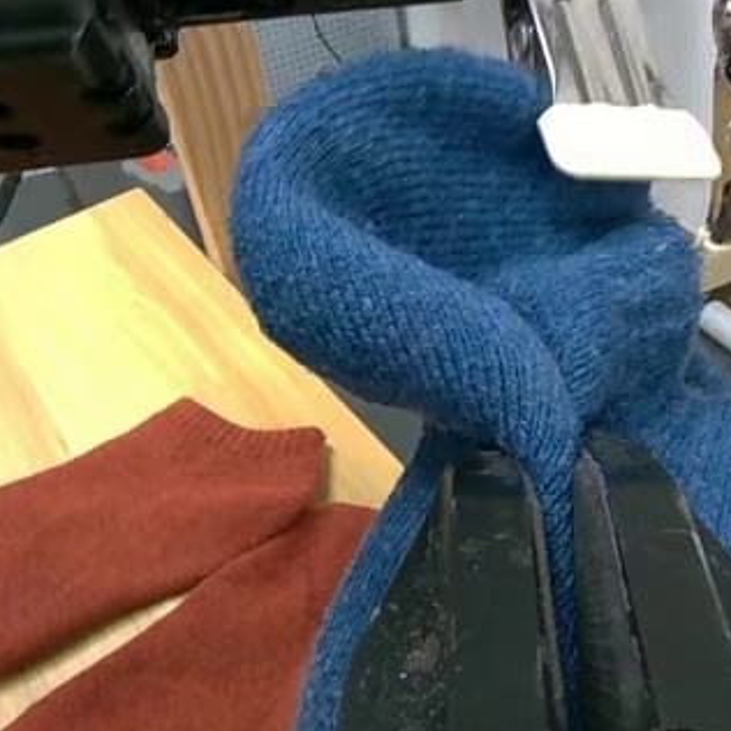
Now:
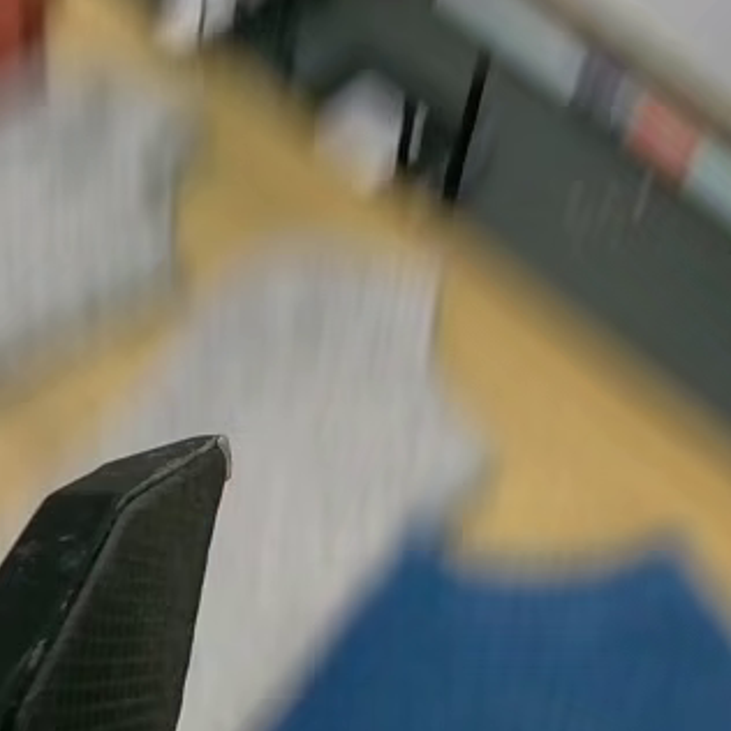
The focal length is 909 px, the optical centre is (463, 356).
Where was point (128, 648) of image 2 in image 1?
on the gripper
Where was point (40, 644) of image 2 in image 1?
on the gripper
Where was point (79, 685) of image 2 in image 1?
on the gripper
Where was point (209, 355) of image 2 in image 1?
out of view
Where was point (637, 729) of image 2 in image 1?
out of view
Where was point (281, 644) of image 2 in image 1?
out of view
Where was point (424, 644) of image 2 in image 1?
out of view
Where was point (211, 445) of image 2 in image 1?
on the gripper
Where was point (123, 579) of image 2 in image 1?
on the gripper
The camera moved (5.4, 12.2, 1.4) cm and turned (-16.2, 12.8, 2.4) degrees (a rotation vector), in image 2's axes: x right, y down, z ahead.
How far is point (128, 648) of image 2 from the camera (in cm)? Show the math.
Match in image 1: it moves with the camera, so can't triangulate
Depth ≈ 7.5 cm
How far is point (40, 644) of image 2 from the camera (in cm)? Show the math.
Match in image 1: it moves with the camera, so can't triangulate
Depth ≈ 6.3 cm
